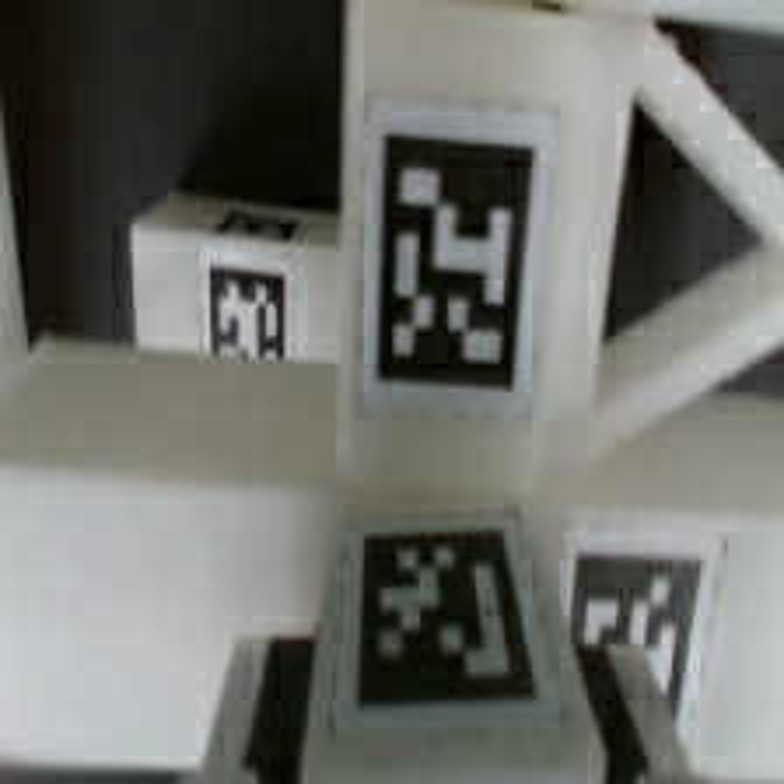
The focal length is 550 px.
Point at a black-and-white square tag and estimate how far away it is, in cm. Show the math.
Location: (456, 201)
Edge pixels: (364, 254), (538, 264)
Size in the image = √((538 − 364)² + (264 − 254)²) = 174 px
True size ≈ 2.4 cm
Depth = focal length × true size / size in the image = 550 × 2.4 / 174 = 7.6 cm
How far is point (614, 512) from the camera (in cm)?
8.5
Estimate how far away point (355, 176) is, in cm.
7.2
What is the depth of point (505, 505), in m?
0.084
